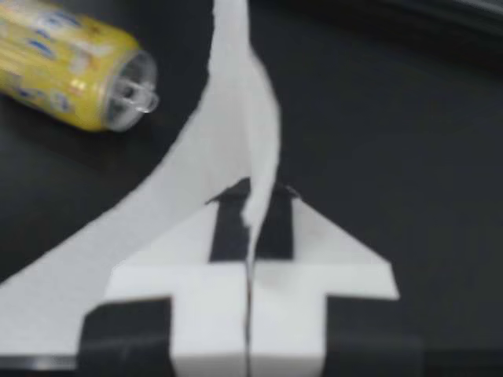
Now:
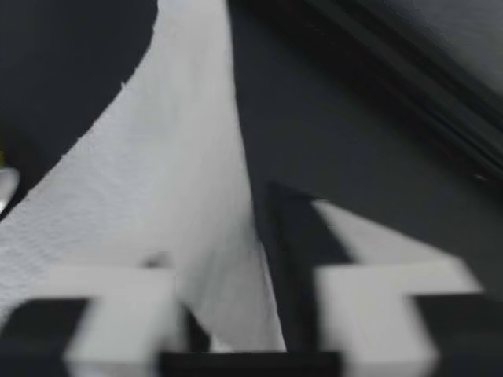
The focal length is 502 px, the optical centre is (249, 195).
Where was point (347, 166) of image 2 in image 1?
[337, 55]
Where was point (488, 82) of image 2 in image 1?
out of view
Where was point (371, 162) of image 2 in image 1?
[352, 50]
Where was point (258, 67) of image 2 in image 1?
[270, 22]
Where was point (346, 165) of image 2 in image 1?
[336, 55]
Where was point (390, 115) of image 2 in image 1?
[357, 26]
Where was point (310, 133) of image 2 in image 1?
[309, 44]
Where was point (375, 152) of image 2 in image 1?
[353, 46]
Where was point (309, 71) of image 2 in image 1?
[301, 17]
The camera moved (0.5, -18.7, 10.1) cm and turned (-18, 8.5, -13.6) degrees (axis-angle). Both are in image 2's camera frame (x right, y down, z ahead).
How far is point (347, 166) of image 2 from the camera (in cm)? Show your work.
Same point in image 1: (337, 55)
Lens distortion: small
Corrected for the turn = (337, 55) rotated by (18, -8.5, 13.6) degrees = (323, -111)
Disparity in y = -111 - 166 = -277 px
Pixels from centre = -111 - 195 = -306 px
Depth = (focal length · move down - pixels from centre · move ahead) / disparity = (502 · (-18.7) - (-306) · 10.1) / (-277) = (-9387.4 - (-3090.6)) / (-277) = -6296.8 / (-277) = 22.7 cm
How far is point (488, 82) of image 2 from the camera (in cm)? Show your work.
Same point in image 1: out of view, so can't triangulate
Estimated depth ≈ 24.5 cm
